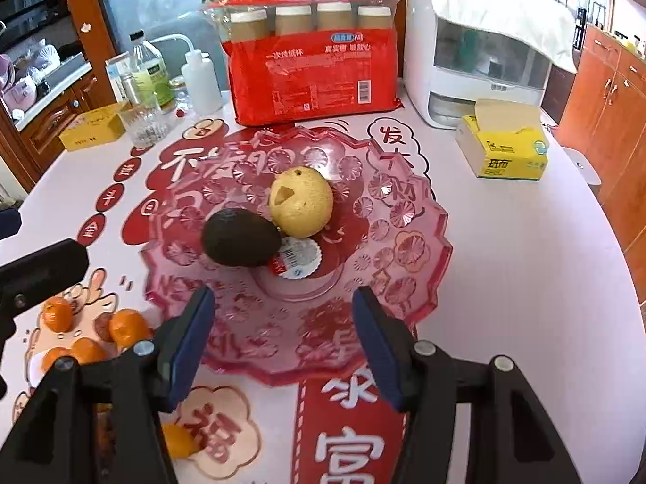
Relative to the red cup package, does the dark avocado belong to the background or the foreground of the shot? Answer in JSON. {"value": "the foreground"}
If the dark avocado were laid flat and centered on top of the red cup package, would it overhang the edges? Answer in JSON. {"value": "no"}
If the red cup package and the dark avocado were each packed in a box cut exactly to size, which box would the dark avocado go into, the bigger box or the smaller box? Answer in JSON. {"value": "the smaller box"}
